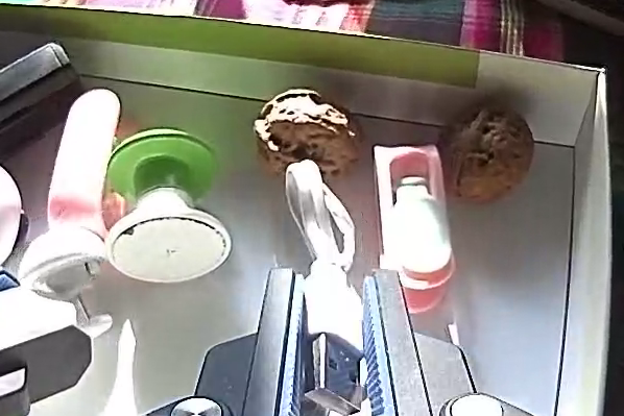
Query: How much length does the pink clip seen at [408, 173] have?
Result: 0.05 metres
Query: Would the pink clip seen at [408, 173] make it through a 0.04 metres-wide passage?
Result: yes
